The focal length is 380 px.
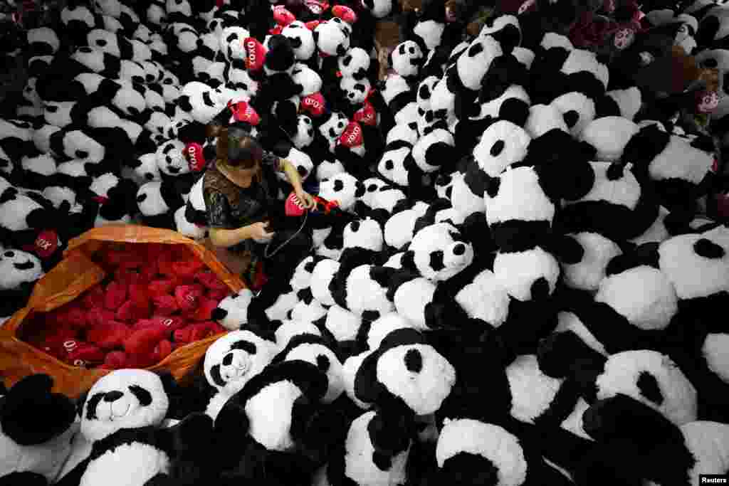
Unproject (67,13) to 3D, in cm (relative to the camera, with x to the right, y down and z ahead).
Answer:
(-181, -140, 232)

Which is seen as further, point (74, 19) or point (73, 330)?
point (74, 19)

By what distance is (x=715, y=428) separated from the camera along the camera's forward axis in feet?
2.22

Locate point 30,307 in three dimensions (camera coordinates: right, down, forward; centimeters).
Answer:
(-147, 28, 167)

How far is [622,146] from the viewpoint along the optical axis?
1.04 meters

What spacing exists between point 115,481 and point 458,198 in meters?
1.12

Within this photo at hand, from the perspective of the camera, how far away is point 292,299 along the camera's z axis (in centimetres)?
185

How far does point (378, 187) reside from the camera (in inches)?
81.3

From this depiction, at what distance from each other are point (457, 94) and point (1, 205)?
2072mm

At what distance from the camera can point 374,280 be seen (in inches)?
54.7

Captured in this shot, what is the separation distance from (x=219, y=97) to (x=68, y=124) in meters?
0.84

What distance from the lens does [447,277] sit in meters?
1.11

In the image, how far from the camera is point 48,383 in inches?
36.8

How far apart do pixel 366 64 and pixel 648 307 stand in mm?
2176

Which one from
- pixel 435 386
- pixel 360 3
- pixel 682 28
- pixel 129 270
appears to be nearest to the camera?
pixel 435 386

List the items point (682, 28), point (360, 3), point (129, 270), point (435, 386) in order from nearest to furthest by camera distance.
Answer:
point (435, 386), point (682, 28), point (129, 270), point (360, 3)

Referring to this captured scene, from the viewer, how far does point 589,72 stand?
1.14 metres

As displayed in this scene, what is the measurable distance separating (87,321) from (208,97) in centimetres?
146

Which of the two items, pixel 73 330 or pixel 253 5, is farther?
pixel 253 5

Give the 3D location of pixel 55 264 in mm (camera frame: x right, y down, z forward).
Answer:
(-1531, 106, 1887)

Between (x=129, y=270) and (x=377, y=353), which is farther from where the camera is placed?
(x=129, y=270)

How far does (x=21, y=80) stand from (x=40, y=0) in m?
0.57

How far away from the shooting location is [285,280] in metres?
1.97
